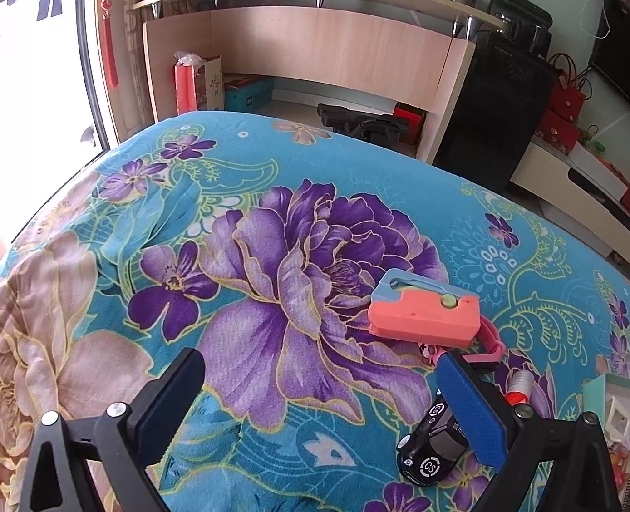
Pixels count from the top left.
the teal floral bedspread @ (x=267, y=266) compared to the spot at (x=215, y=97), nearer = the teal floral bedspread @ (x=267, y=266)
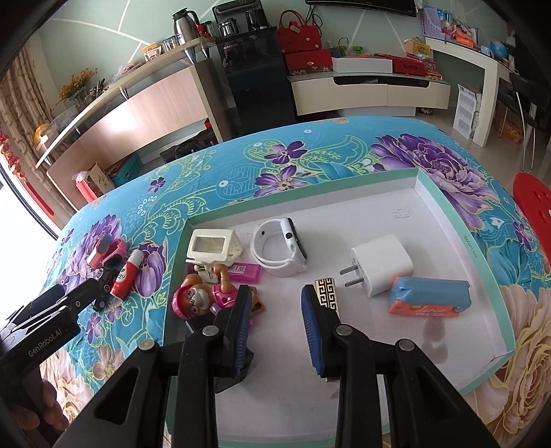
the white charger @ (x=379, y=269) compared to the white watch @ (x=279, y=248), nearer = the white charger
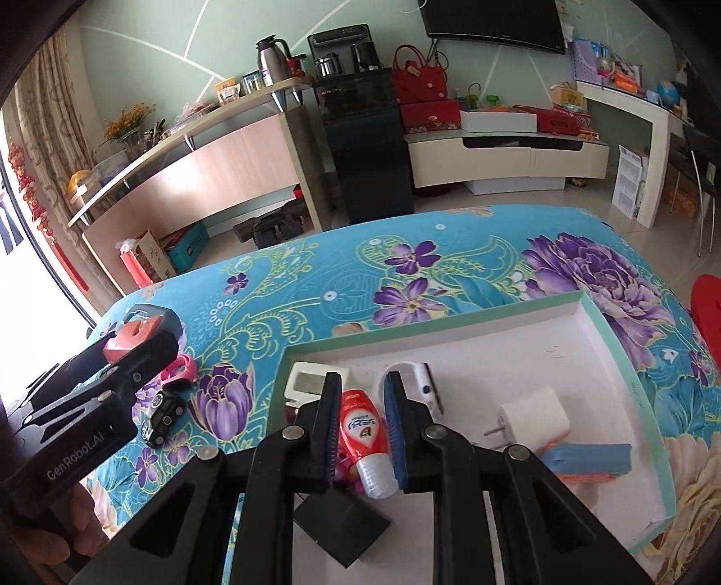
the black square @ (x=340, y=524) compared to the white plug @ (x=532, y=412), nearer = the black square
